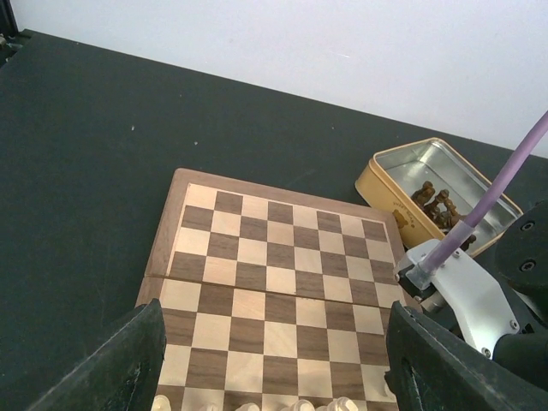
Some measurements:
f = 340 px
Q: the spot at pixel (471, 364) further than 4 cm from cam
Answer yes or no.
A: Yes
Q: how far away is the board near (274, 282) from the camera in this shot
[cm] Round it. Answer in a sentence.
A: In this image, the depth of the board near (274, 282) is roughly 33 cm.
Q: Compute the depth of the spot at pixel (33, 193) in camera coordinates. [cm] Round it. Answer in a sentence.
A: The spot at pixel (33, 193) appears at a camera distance of 35 cm.
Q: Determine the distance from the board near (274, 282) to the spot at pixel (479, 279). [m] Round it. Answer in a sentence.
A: The distance of the board near (274, 282) from the spot at pixel (479, 279) is about 0.18 m.
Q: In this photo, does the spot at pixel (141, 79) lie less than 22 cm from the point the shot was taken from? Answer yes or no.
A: No
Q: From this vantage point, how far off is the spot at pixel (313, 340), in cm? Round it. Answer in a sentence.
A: From the lens, the spot at pixel (313, 340) is about 31 cm away.
